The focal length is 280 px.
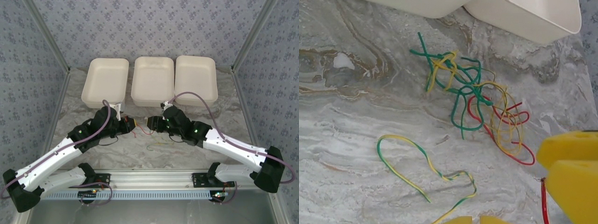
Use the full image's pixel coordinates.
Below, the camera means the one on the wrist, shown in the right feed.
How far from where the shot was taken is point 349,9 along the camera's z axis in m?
0.328

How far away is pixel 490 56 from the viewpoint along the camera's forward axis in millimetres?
456

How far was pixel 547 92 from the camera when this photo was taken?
21.11 inches

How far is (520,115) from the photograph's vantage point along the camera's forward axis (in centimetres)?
47.2

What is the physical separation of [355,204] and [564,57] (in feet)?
1.711

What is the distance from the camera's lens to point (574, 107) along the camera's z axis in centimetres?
58.9

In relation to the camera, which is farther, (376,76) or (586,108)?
(586,108)

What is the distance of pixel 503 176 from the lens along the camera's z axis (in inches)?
16.35

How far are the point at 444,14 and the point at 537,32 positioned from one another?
0.621 ft

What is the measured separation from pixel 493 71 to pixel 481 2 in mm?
106

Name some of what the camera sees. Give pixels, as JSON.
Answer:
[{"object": "yellow-green cable", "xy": [454, 176]}]

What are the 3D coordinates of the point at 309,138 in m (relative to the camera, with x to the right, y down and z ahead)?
(-0.132, 0.026, 0.274)

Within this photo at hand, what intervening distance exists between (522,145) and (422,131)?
0.631 ft

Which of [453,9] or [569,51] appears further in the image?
[569,51]

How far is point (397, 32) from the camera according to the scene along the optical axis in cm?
36.0

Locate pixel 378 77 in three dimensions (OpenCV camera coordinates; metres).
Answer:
(-0.080, -0.039, 0.331)

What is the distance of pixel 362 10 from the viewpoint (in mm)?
338

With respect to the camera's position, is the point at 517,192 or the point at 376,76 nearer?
the point at 376,76
